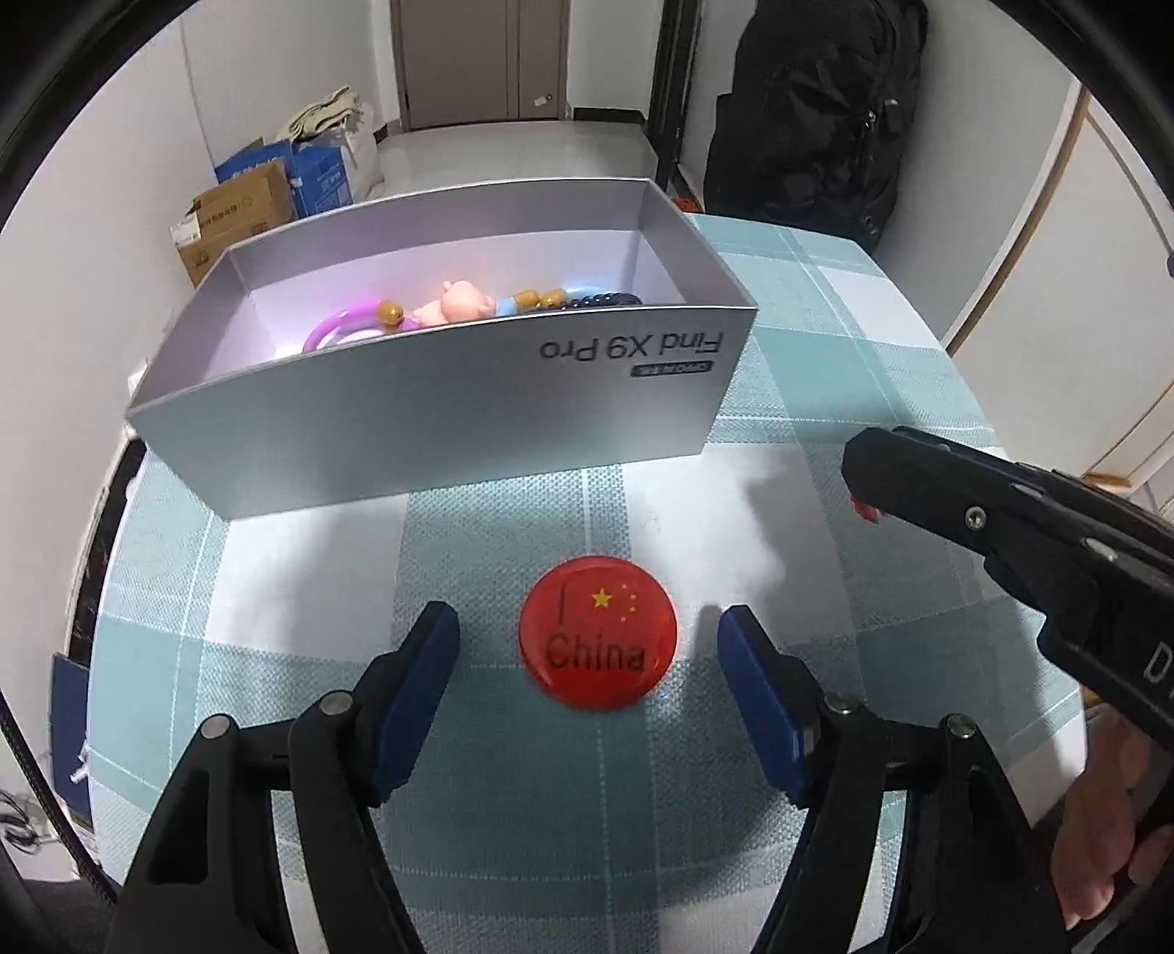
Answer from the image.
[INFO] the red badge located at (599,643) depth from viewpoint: 113 mm
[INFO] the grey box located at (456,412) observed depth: 113 mm
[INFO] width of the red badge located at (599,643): 42 mm
